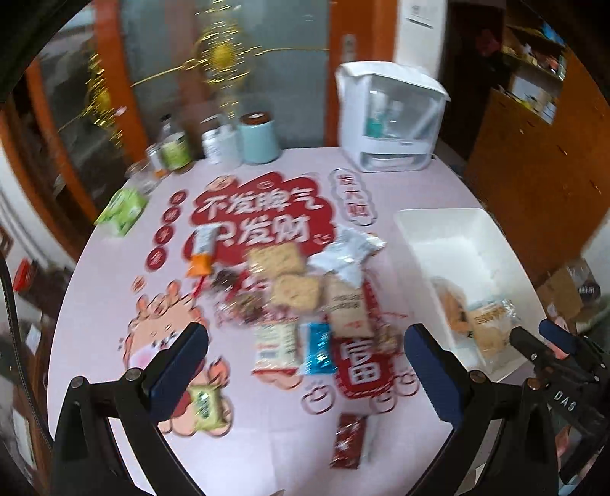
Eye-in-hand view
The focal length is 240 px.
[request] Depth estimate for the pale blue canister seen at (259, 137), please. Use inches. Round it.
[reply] 22 inches.
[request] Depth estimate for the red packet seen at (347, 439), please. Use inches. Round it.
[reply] 9 inches.
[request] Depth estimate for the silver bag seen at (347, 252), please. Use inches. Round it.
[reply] 14 inches.
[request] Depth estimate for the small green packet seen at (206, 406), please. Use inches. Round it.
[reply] 10 inches.
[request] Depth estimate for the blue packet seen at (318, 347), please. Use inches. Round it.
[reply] 12 inches.
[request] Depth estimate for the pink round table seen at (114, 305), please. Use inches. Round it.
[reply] 14 inches.
